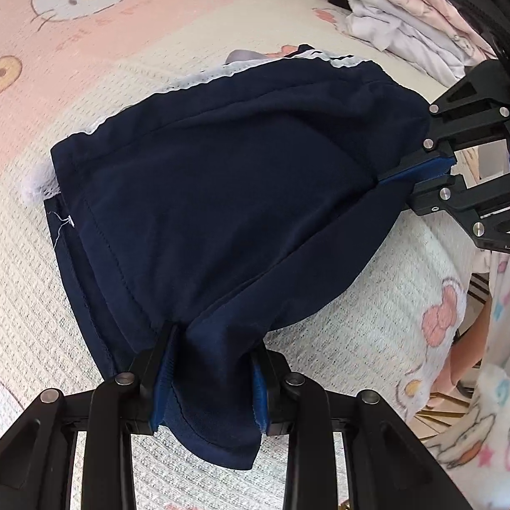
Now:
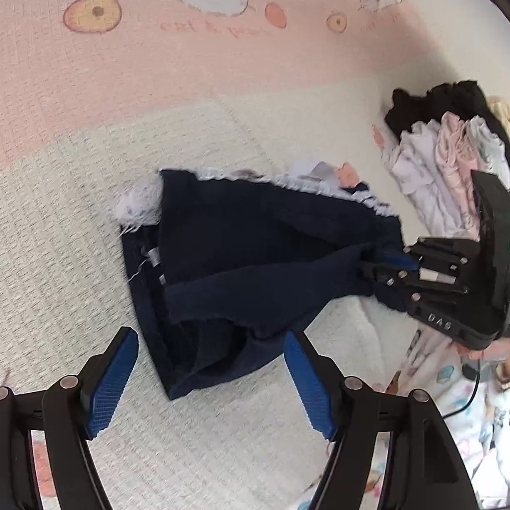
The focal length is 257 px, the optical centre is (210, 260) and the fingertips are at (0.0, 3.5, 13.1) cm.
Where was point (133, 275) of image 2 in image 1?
[56, 240]
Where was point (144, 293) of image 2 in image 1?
[66, 254]
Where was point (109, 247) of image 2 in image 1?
[42, 231]
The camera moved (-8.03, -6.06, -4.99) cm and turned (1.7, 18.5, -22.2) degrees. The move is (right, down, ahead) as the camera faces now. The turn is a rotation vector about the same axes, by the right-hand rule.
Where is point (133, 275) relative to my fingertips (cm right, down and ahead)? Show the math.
In image 1: (56, 240)
Lens distortion: too large to triangulate
Depth ≈ 16.2 cm
Right of the camera ≈ -5.0 cm
Down from the camera ≈ 1.0 cm
From the fingertips = (right, down, depth) - fingertips = (-5.0, 1.0, 16.2) - (0.0, 3.5, 13.1) = (-5.0, -2.5, 3.1) cm
Between the fingers? no
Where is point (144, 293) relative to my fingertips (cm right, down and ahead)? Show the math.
In image 1: (66, 254)
Lens distortion: too large to triangulate
Depth ≈ 16.1 cm
Right of the camera = (x - centre x) * depth / focal length = (144 - 210) * 16.1 / 257 = -4.1 cm
Down from the camera = (y - centre y) * depth / focal length = (293 - 260) * 16.1 / 257 = 2.1 cm
From the fingertips = (right, down, depth) - fingertips = (-4.1, 2.1, 16.1) - (0.0, 3.5, 13.1) = (-4.1, -1.4, 3.0) cm
Between the fingers? no
